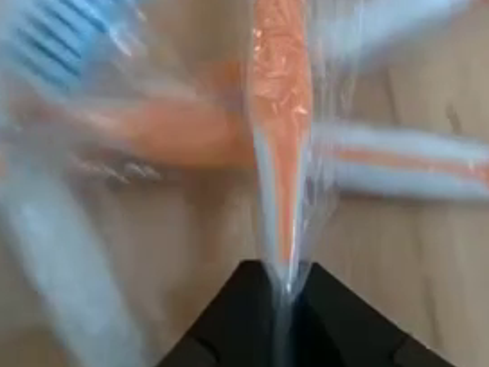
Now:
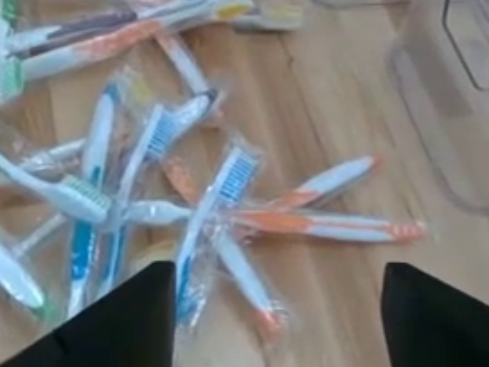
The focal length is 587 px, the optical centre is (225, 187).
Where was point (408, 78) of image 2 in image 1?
out of view
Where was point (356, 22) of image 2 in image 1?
out of view
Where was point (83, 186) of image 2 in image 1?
out of view
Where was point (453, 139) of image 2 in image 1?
out of view
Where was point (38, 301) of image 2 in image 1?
out of view
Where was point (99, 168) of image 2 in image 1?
out of view
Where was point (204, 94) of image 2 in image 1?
out of view
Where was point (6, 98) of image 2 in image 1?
out of view
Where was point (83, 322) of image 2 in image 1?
on the gripper
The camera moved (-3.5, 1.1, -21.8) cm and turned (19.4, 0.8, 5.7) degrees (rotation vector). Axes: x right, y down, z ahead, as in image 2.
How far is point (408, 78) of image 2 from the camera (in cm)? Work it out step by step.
In image 1: out of view, so can't triangulate
Depth by eye ≈ 42.9 cm
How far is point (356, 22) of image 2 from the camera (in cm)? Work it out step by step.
In image 1: out of view, so can't triangulate
Depth by eye ≈ 44.8 cm
